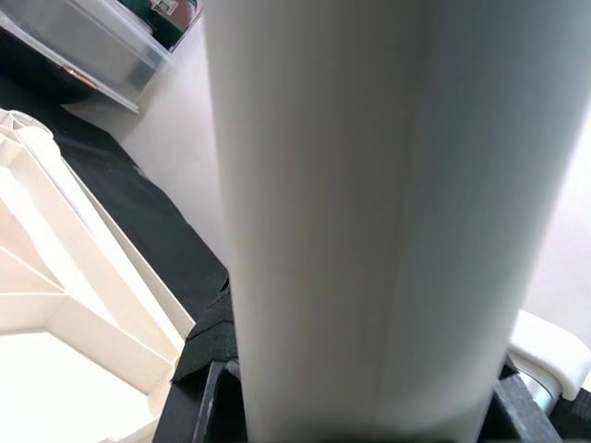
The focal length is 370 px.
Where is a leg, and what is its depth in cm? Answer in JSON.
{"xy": [351, 232], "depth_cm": 4.1}
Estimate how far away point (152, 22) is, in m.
0.877
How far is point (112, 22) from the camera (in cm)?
71.1
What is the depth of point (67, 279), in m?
0.349
